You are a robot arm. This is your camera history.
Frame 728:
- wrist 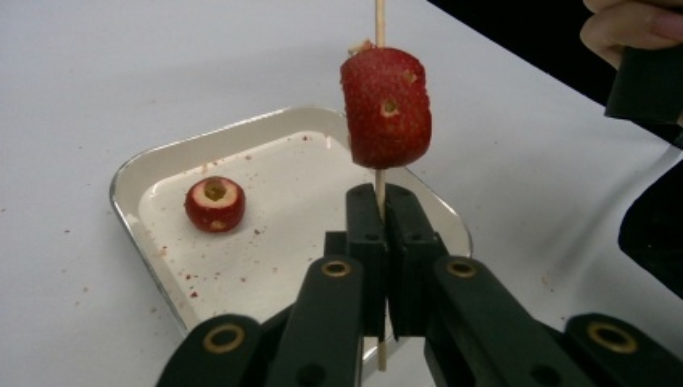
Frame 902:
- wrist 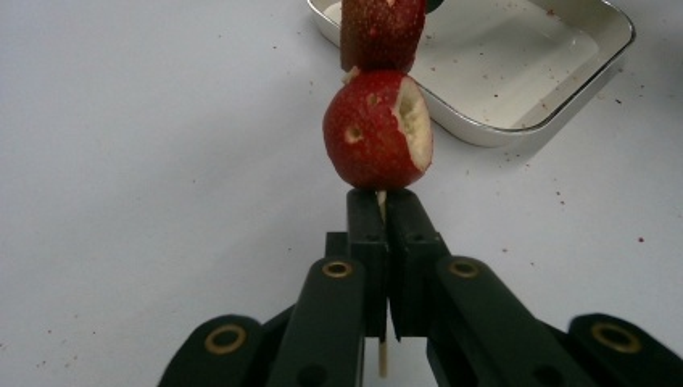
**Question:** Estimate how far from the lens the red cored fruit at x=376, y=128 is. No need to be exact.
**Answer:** About 8 centimeters.

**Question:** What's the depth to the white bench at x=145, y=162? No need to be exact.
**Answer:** About 15 centimeters.

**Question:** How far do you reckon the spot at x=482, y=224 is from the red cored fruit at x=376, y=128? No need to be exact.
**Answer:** About 9 centimeters.

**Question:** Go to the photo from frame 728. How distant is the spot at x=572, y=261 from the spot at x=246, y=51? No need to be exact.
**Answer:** About 30 centimeters.

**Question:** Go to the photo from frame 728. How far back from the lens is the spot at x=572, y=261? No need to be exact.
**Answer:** About 22 centimeters.

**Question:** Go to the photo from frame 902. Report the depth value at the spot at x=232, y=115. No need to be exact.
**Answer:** About 17 centimeters.

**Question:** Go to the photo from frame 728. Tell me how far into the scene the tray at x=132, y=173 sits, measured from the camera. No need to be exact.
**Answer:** About 18 centimeters.

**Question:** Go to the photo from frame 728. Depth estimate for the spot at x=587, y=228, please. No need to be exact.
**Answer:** About 25 centimeters.

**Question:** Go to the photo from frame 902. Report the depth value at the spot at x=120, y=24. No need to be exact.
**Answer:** About 19 centimeters.

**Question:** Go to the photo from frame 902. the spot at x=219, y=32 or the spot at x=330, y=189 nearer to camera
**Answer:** The spot at x=330, y=189.

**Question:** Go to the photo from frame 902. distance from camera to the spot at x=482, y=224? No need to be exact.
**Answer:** About 14 centimeters.

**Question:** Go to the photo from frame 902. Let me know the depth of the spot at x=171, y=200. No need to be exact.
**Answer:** About 14 centimeters.

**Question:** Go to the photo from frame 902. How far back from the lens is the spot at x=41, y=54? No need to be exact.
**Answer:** About 18 centimeters.

